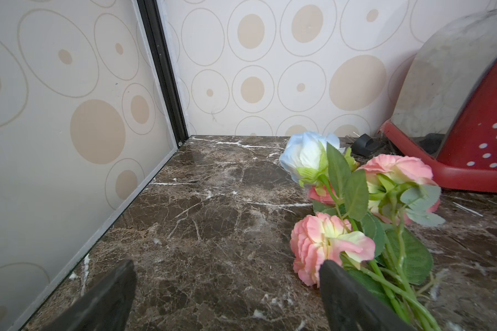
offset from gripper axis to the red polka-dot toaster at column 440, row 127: Right by 29 cm, then up by 1 cm
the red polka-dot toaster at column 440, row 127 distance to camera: 26 cm
